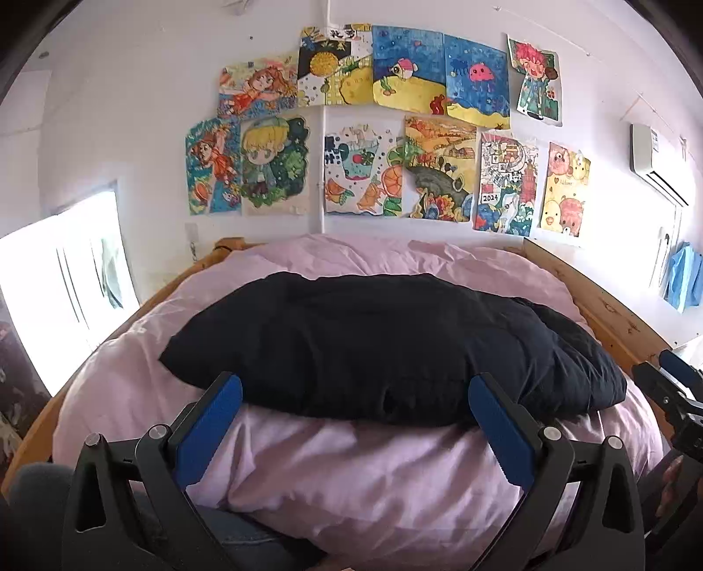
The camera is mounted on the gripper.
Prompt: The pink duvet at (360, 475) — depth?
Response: 19.7 cm

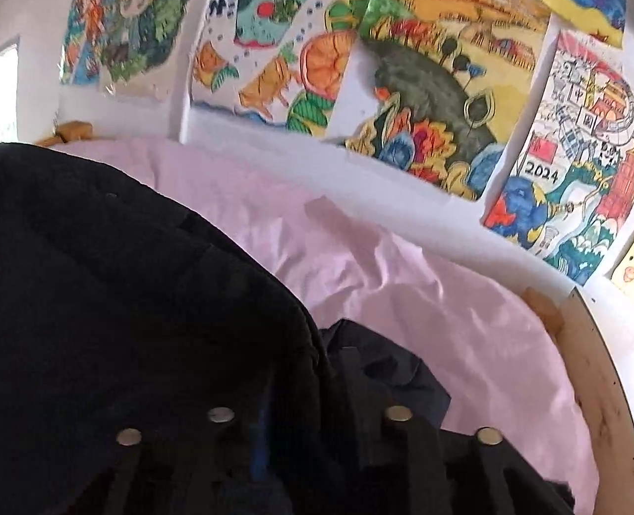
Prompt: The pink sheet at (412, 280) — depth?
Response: 34.7 cm

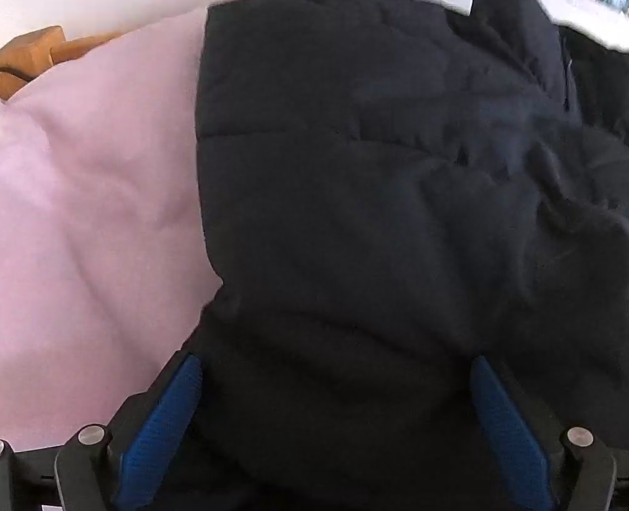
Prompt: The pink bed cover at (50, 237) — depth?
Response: 13.1 cm

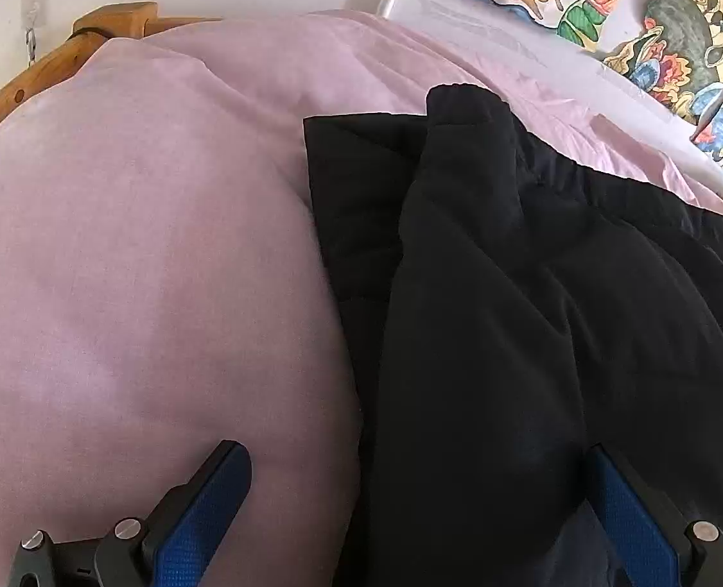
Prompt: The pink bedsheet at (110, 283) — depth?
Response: 11.0 cm

